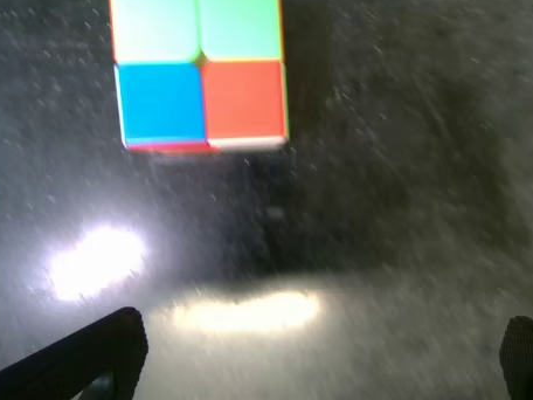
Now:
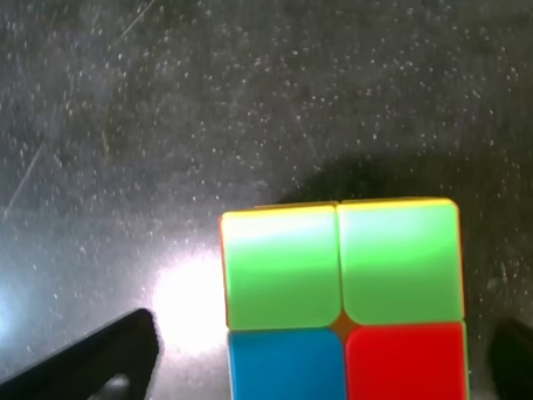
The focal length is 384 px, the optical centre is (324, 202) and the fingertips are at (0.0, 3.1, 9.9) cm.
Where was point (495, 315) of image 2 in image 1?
[332, 124]
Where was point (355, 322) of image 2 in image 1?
[208, 59]
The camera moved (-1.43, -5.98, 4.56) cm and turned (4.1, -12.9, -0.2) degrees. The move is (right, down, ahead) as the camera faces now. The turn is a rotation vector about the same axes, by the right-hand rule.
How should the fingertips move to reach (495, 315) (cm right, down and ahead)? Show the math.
Same point in image 1: (332, 124)
Lens distortion: small
With the camera's turn undone = (332, 124) rotated by (-4.1, 12.9, 0.2) degrees = (420, 151)
Shift in y = 151 - 315 = -164 px
Pixels from centre = 151 - 202 = -51 px
Depth = (focal length * move down - pixels from centre * move ahead) / shift = (384 * (-5.98) - (-51) * 4.56) / (-164) = (-2296.32 - (-232.56)) / (-164) = -2063.76 / (-164) = 12.6 cm
Right of the camera = (x - centre x) * depth / focal length = (495 - 324) * 12.6 / 384 = 5.6 cm
Down from the camera = (y - centre y) * depth / focal length = (315 - 202) * 12.6 / 384 = 3.7 cm
From the fingertips = (right, down, depth) - fingertips = (5.6, 3.7, 12.6) - (0.0, 3.1, 9.9) = (5.6, 0.6, 2.7) cm
Between the fingers? no
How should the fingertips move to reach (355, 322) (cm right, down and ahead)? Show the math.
Same point in image 1: (208, 59)
Lens distortion: small
With the camera's turn undone = (208, 59) rotated by (-4.1, 12.9, 0.2) degrees = (300, 94)
Shift in y = 94 - 322 = -228 px
Pixels from centre = 94 - 202 = -108 px
Depth = (focal length * move down - pixels from centre * move ahead) / shift = (384 * (-5.98) - (-108) * 4.56) / (-228) = (-2296.32 - (-492.48)) / (-228) = -1803.84 / (-228) = 7.9 cm
Right of the camera = (x - centre x) * depth / focal length = (355 - 324) * 7.9 / 384 = 0.6 cm
Down from the camera = (y - centre y) * depth / focal length = (322 - 202) * 7.9 / 384 = 2.5 cm
From the fingertips = (right, down, depth) - fingertips = (0.6, 2.5, 7.9) - (0.0, 3.1, 9.9) = (0.6, -0.6, -2.0) cm
Between the fingers? maybe
